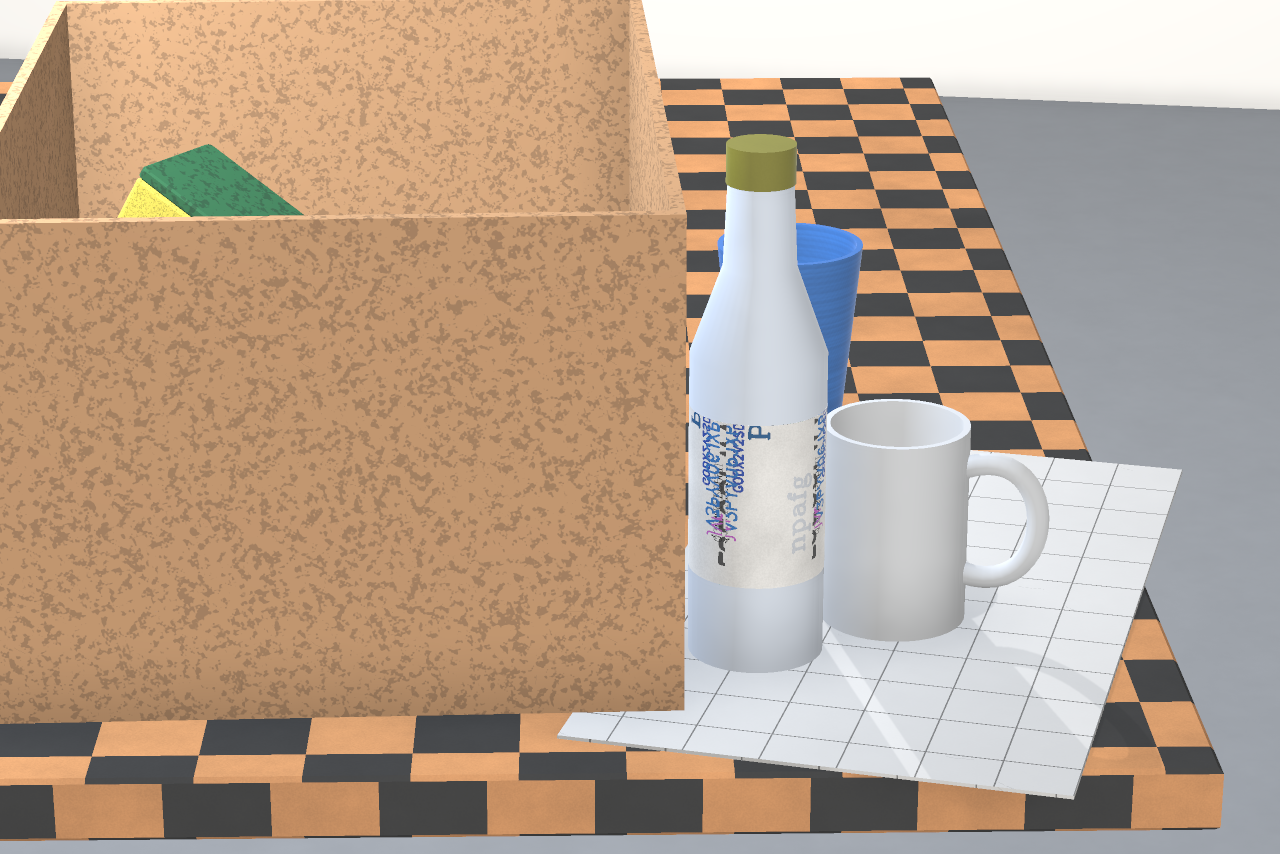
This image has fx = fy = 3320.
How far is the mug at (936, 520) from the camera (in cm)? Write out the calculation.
Real size ~ 10.5 cm
Opposite edges: (934, 636), (939, 405)
Size in the image = sqrt((939 - 934)**2 + (636 - 405)**2) = 231 px
Depth = focal length * real size / size in the image = 3320 * 10.5 / 231 = 150.9 cm
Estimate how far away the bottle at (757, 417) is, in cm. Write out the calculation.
Real size ~ 23.6 cm
Opposite edges: (756, 672), (760, 134)
Size in the image = sqrt((760 - 756)**2 + (672 - 134)**2) = 538 px
Depth = focal length * real size / size in the image = 3320 * 23.6 / 538 = 145.6 cm
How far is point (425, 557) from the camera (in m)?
1.39
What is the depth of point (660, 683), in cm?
141.1
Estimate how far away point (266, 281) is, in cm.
134.2
